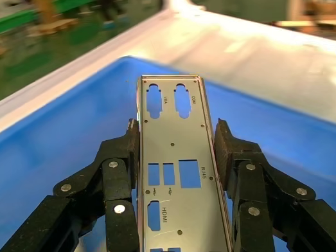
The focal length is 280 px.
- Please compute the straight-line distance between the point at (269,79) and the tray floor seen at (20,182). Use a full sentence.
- The point at (269,79) and the tray floor seen at (20,182) are 42.4 centimetres apart.
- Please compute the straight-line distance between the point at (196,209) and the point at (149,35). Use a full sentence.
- The point at (196,209) and the point at (149,35) are 56.9 centimetres apart.
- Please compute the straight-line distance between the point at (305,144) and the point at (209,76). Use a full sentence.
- The point at (305,144) and the point at (209,76) are 23.2 centimetres apart.
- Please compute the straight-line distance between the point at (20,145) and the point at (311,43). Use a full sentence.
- The point at (20,145) and the point at (311,43) are 56.7 centimetres apart.
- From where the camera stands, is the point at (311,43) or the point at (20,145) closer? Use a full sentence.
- Between the point at (311,43) and the point at (20,145), the one closer to the camera is the point at (20,145).
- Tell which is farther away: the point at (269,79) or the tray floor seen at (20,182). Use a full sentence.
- Looking at the point at (269,79) and the tray floor seen at (20,182), the one further back is the point at (269,79).
